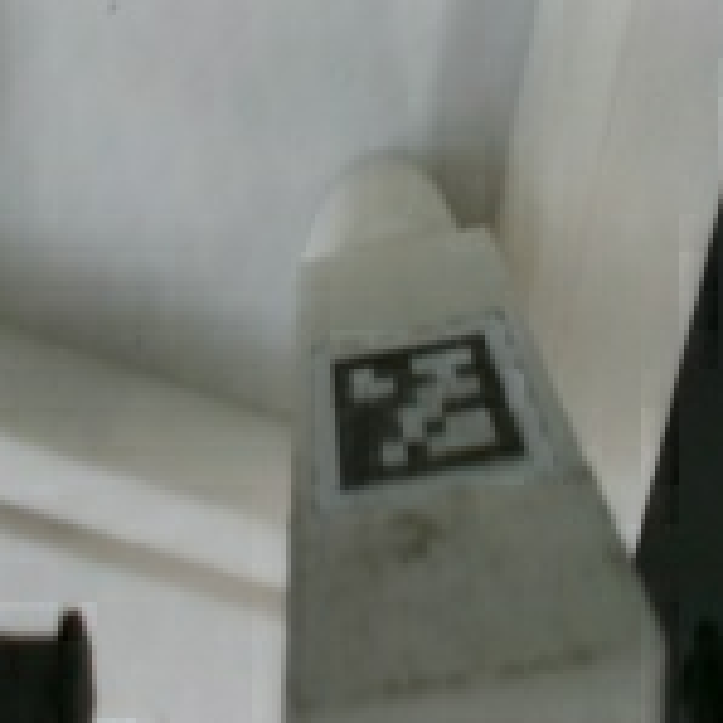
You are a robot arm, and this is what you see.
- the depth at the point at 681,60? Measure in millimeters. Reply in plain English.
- The depth is 119 mm.
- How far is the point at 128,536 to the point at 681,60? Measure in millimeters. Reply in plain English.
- 99 mm or so.
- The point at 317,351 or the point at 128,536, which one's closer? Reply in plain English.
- Going with the point at 317,351.
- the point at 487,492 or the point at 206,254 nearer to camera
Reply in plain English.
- The point at 487,492 is nearer the lens.
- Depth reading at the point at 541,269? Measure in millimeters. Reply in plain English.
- That's 127 mm.
